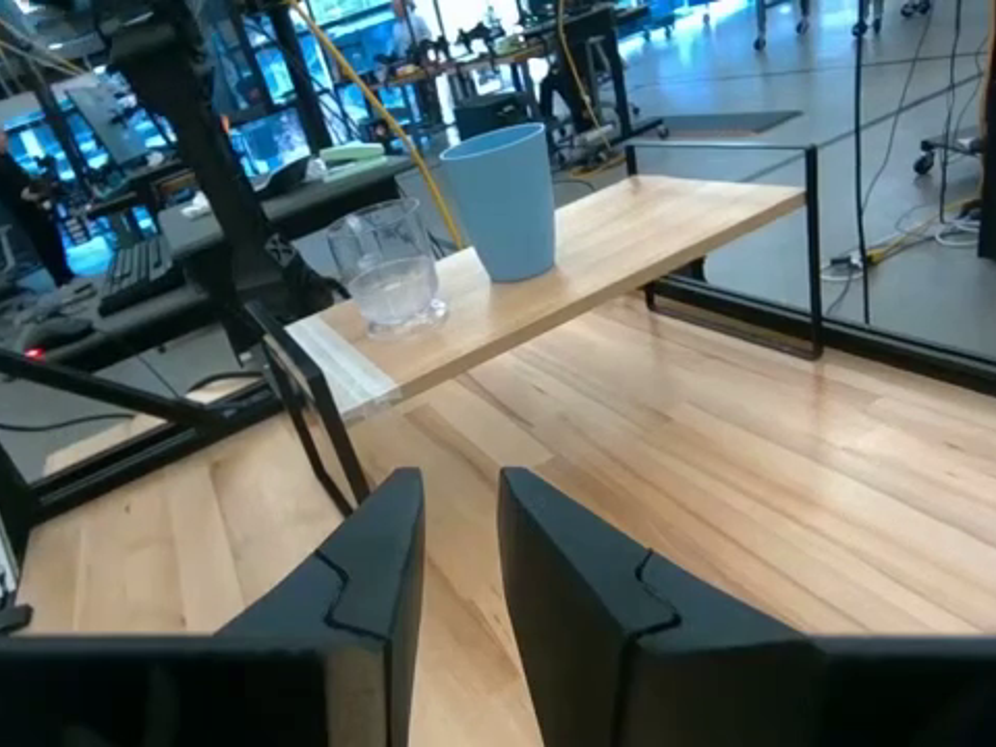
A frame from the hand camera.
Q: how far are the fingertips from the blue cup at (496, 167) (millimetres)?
I'd put it at 405 mm.
